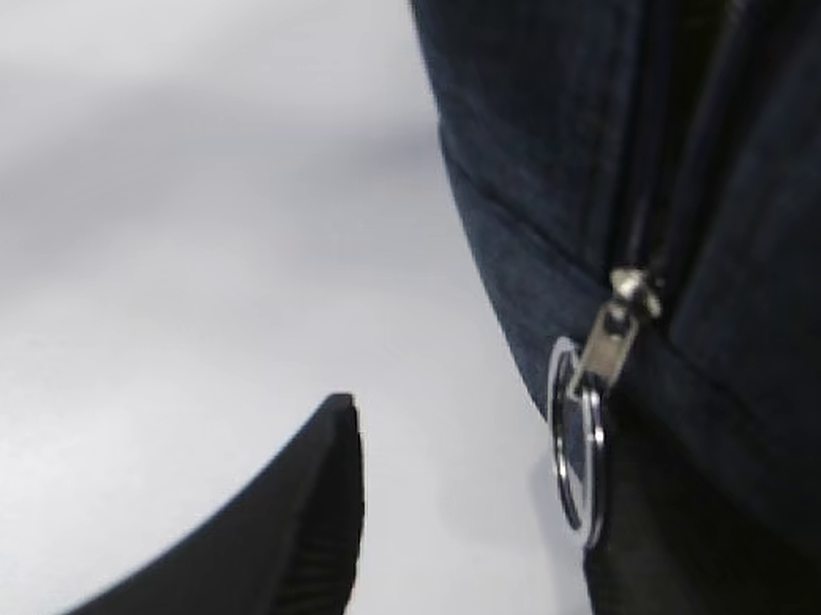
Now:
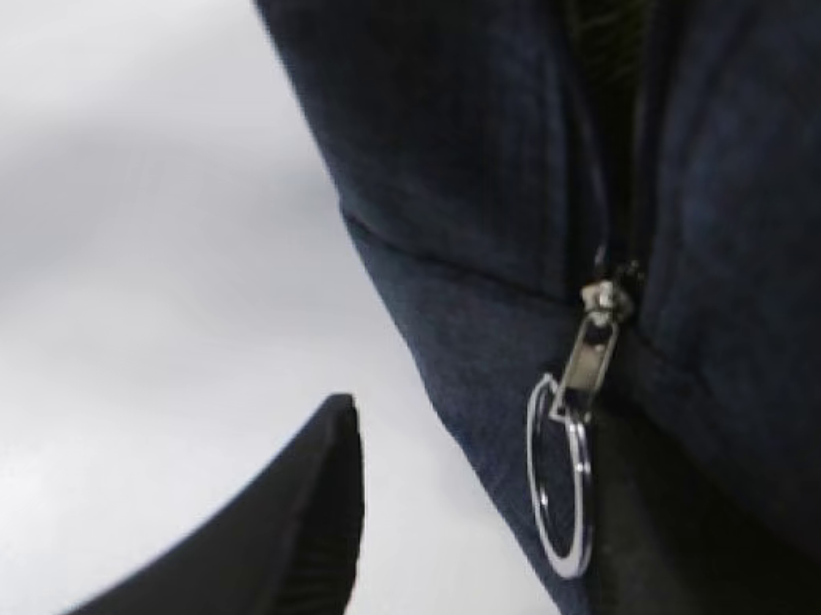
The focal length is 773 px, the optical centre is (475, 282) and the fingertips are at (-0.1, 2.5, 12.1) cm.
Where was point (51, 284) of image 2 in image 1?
[134, 238]
